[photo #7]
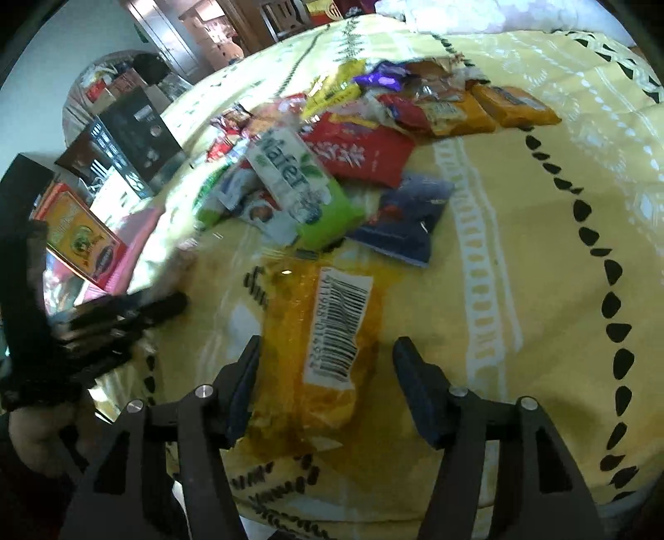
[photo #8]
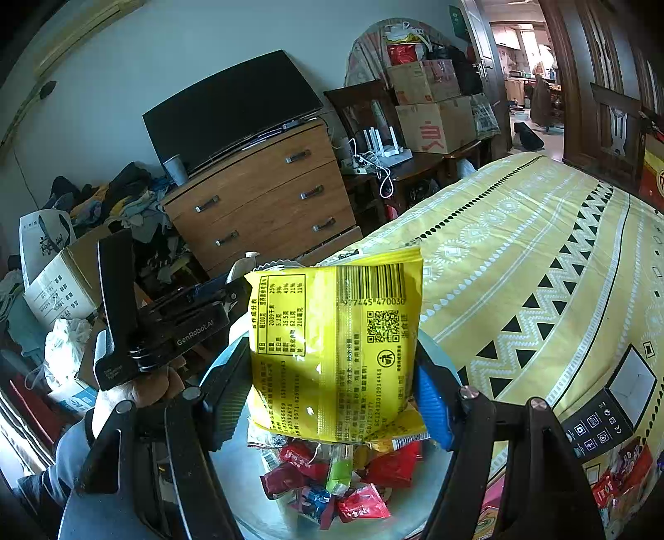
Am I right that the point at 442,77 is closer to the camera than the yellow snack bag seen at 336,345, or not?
No

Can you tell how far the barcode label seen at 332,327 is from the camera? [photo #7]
The camera is 10.8 cm from the barcode label seen at 332,327.

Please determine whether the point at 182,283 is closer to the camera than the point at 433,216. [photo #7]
No

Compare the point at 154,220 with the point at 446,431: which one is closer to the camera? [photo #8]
The point at 446,431 sits closer.

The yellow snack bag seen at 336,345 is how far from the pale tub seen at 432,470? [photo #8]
About 27.6 cm.

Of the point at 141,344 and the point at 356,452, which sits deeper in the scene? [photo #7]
That's the point at 141,344.

